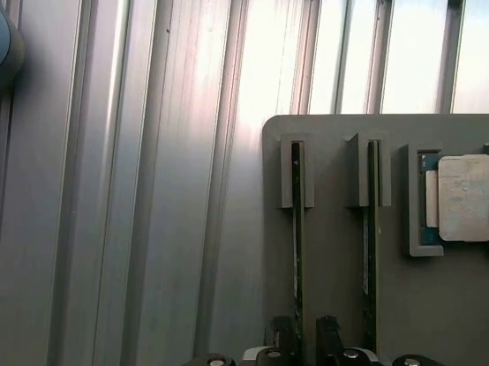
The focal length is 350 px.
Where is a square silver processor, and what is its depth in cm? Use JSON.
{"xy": [477, 184], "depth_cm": 17.2}
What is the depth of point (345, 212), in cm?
18.4
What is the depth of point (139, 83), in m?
0.189
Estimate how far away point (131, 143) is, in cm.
18.9
